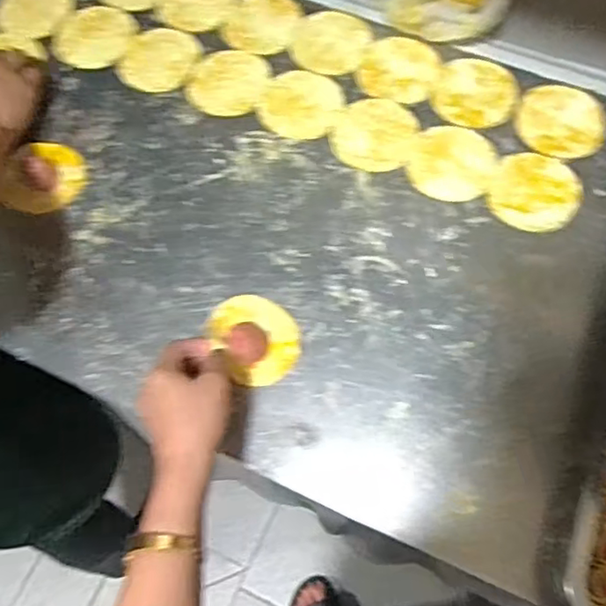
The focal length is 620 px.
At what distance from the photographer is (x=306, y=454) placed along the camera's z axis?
51.7cm

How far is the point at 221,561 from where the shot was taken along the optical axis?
1.241 meters

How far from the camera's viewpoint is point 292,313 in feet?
1.847

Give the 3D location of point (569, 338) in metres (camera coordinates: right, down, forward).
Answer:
(0.235, 0.031, 0.536)

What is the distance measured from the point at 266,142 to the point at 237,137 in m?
0.031

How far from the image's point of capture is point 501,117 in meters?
0.621

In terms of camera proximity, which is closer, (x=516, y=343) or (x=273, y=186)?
(x=516, y=343)

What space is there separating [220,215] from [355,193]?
0.134 m

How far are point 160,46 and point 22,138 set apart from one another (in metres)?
0.183

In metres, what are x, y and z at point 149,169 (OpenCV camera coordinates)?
(-0.156, -0.136, 0.636)

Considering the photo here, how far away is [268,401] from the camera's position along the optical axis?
0.529 m

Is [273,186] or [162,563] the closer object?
[162,563]

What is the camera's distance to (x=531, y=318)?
0.545 meters

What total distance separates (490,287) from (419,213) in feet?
0.326

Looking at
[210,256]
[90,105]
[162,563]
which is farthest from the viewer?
[90,105]

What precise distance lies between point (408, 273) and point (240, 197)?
0.596ft

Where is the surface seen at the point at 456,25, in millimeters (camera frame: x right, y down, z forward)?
(156, -280, 616)

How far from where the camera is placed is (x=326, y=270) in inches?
22.82

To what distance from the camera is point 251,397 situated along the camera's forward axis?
53.0 centimetres

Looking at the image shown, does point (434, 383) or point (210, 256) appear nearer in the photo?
point (434, 383)

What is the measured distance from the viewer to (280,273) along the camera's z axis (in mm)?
580

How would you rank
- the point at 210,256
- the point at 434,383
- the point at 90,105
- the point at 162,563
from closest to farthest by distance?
the point at 162,563 → the point at 434,383 → the point at 210,256 → the point at 90,105

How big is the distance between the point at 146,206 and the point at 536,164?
0.388 m
